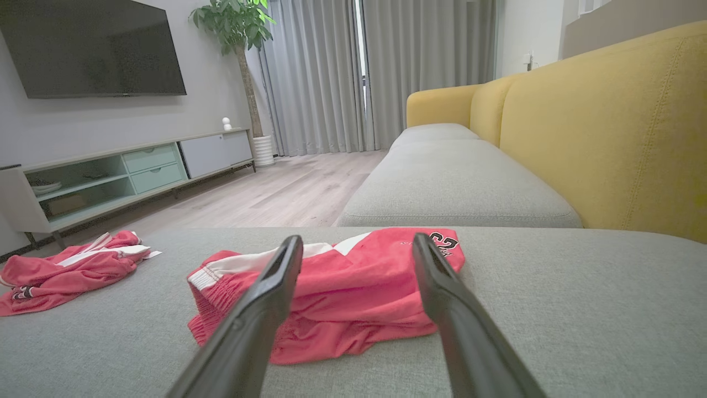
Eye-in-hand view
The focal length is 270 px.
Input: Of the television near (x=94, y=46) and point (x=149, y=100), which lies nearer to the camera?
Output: the television near (x=94, y=46)
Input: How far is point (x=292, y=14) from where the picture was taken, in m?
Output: approximately 3.46m
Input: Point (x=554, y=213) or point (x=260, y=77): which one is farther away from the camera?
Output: point (x=260, y=77)
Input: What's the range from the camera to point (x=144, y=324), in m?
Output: approximately 0.30m
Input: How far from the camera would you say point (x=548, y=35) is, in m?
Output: approximately 1.55m
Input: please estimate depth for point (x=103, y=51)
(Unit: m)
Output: approximately 1.85m
